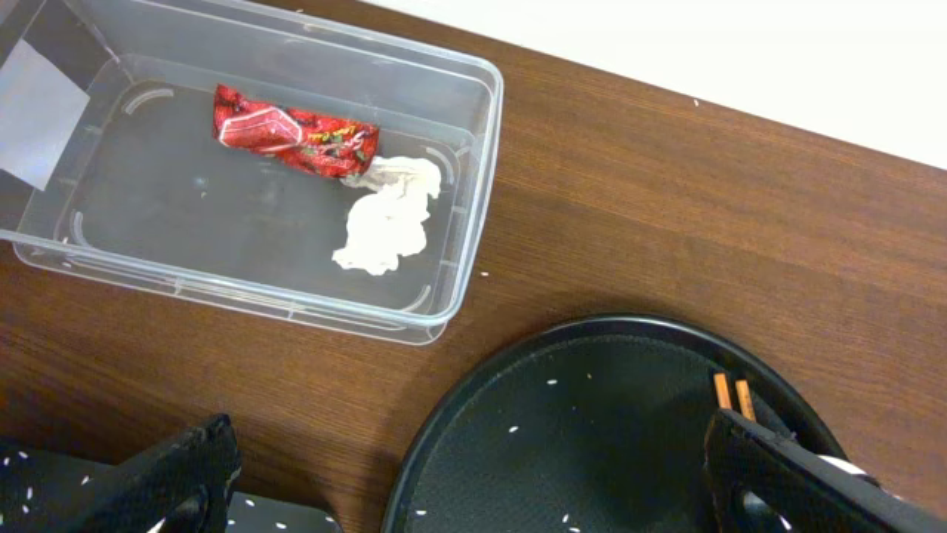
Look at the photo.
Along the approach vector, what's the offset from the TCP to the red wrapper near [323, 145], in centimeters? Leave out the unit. 31.3
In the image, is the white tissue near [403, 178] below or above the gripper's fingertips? above
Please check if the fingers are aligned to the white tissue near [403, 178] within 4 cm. no
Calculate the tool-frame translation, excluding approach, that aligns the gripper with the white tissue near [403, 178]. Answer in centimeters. 5.6 to the left, then 3.0 down
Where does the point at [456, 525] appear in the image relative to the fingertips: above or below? below
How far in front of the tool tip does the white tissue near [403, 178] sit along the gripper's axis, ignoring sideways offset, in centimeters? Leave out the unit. 29.4
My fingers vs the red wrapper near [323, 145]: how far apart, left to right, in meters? 0.121 to the left
